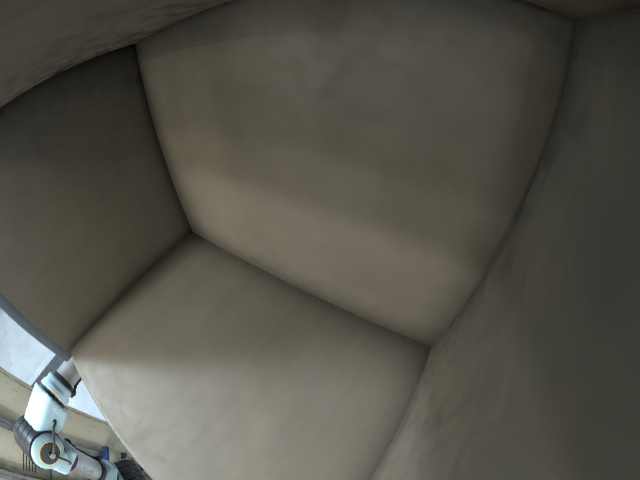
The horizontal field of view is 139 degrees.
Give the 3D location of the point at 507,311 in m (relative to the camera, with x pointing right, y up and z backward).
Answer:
(0.089, -0.034, -0.100)

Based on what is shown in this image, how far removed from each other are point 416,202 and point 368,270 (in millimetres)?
90

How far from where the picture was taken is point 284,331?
11.24 inches

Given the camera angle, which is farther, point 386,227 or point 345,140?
point 386,227

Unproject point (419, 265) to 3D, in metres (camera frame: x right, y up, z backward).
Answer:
(0.080, -0.021, -0.202)

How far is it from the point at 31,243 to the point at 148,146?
200 mm

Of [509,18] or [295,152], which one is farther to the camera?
[295,152]

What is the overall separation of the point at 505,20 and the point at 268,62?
0.15 m

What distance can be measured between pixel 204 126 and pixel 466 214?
0.806ft

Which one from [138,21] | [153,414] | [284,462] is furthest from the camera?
[153,414]

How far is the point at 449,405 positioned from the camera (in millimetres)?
115

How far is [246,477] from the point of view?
0.547 ft

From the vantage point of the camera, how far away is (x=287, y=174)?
216 millimetres

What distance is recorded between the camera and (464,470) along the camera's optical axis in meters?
0.06

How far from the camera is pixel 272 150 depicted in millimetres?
207

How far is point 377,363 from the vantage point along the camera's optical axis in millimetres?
254

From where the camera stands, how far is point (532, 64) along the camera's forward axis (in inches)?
3.06

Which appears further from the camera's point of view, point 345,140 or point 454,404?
point 345,140

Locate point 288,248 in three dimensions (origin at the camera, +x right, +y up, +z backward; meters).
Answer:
(-0.034, -0.009, -0.286)

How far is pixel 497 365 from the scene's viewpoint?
3.34 inches

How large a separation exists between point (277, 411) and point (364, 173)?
0.755ft

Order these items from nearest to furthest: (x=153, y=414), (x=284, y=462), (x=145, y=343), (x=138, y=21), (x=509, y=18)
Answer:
(x=509, y=18) → (x=138, y=21) → (x=284, y=462) → (x=153, y=414) → (x=145, y=343)

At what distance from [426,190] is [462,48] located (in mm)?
91
